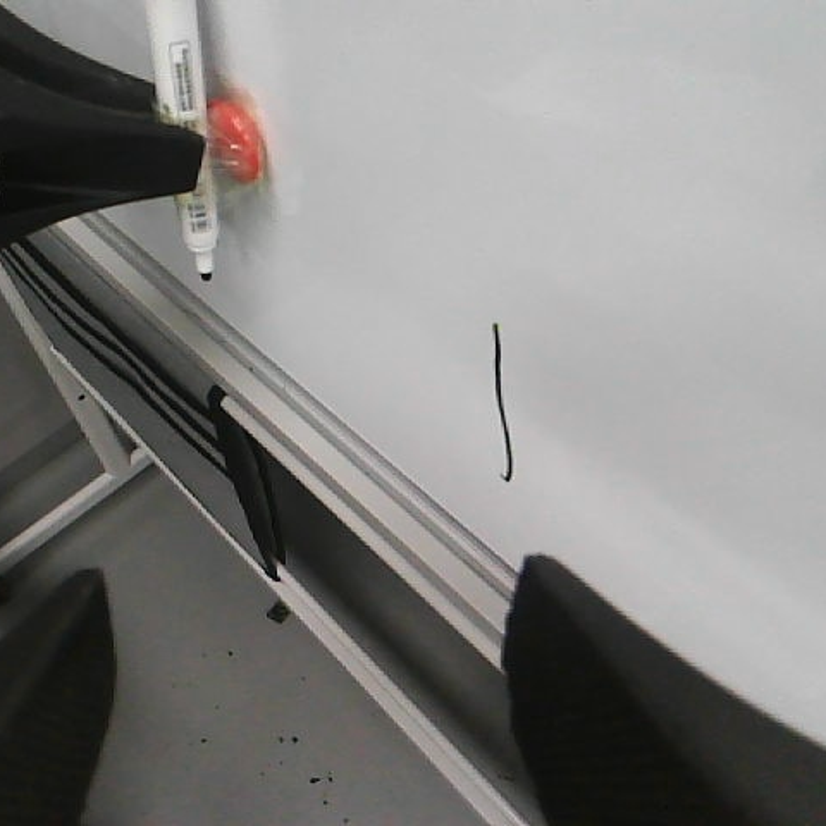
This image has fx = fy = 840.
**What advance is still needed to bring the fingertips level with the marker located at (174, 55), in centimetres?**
roughly 17.4 centimetres

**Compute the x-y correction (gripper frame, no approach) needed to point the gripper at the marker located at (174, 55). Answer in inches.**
left: 1.6 inches, then up: 3.0 inches

